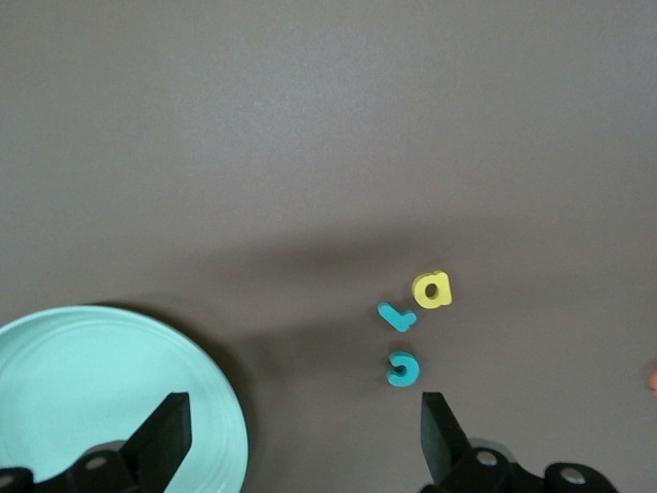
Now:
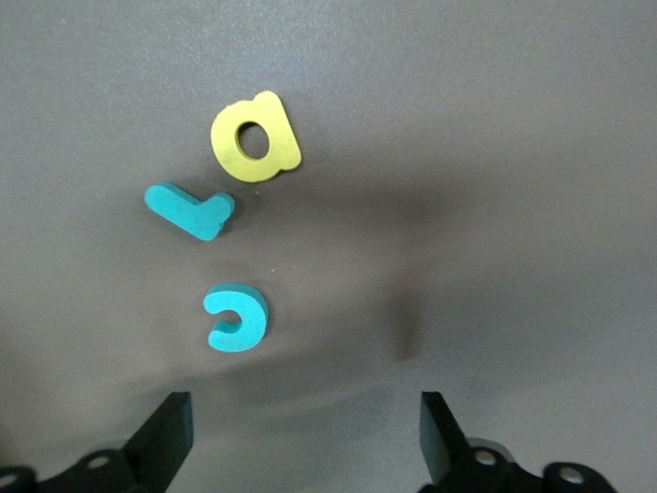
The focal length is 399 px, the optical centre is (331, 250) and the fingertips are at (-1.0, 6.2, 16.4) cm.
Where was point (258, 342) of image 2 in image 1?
[412, 383]
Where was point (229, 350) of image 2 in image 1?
[397, 385]
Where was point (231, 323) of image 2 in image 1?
[397, 371]
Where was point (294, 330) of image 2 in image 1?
[428, 379]
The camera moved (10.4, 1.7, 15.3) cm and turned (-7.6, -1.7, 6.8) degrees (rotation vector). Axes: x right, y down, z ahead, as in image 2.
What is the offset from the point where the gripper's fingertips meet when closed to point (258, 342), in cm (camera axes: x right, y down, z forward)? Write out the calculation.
Same point in image 1: (412, 383)
Lens distortion: small
Corrected for the turn = (412, 383) rotated by (7.6, 1.7, -6.8) degrees = (433, 316)
Disparity in x = 433 - 258 = 175 px
Pixels from centre = 433 - 331 = 102 px
Depth = (focal length * move right - pixels from centre * move ahead) / disparity = (399 * 10.4 - 102 * 15.3) / 175 = (4149.6 - 1560.6) / 175 = 2589 / 175 = 14.8 cm
Right of the camera = (x - centre x) * depth / focal length = (258 - 331) * 14.8 / 399 = -2.7 cm
Down from the camera = (y - centre y) * depth / focal length = (342 - 250) * 14.8 / 399 = 3.4 cm
Offset = (right, down, depth) - fingertips = (-2.7, 3.4, 14.8) - (-1.0, 6.2, 16.4) = (-1.7, -2.8, -1.6) cm
Between the fingers? no
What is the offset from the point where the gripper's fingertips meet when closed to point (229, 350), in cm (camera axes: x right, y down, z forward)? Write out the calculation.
Same point in image 1: (397, 385)
Lens distortion: small
Corrected for the turn = (397, 385) rotated by (7.6, 1.7, -6.8) degrees = (419, 320)
Disparity in x = 419 - 229 = 190 px
Pixels from centre = 419 - 331 = 88 px
Depth = (focal length * move right - pixels from centre * move ahead) / disparity = (399 * 10.4 - 88 * 15.3) / 190 = (4149.6 - 1346.4) / 190 = 2803.2 / 190 = 14.8 cm
Right of the camera = (x - centre x) * depth / focal length = (229 - 331) * 14.8 / 399 = -3.8 cm
Down from the camera = (y - centre y) * depth / focal length = (350 - 250) * 14.8 / 399 = 3.7 cm
Offset = (right, down, depth) - fingertips = (-3.8, 3.7, 14.8) - (-1.0, 6.2, 16.4) = (-2.8, -2.5, -1.6) cm
Between the fingers? no
